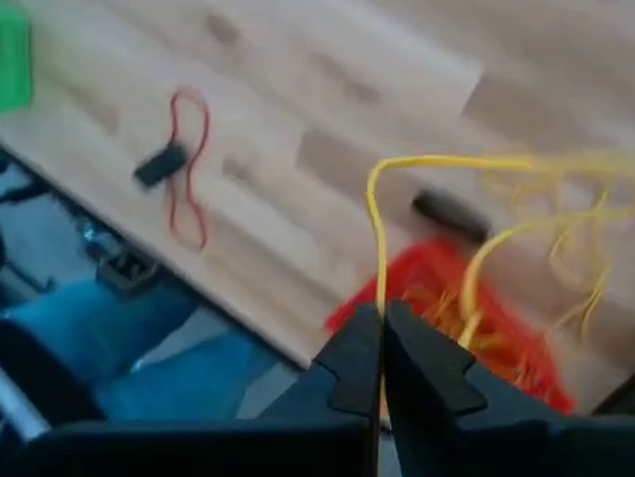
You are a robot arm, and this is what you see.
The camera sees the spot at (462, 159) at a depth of 321 mm.
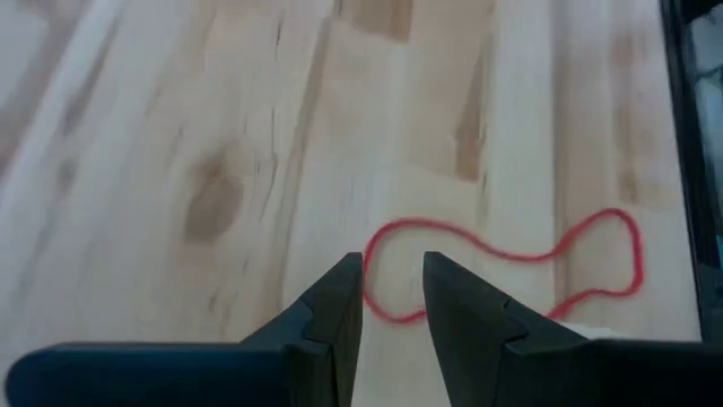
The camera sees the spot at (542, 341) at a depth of 57 mm.
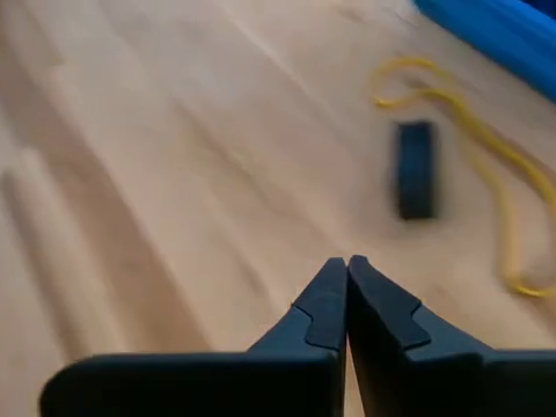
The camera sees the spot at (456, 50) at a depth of 201 mm.
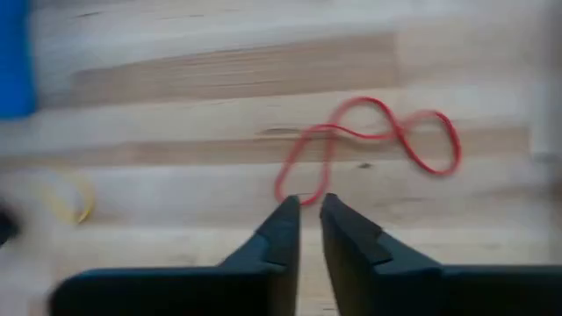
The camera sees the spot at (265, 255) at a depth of 61 mm.
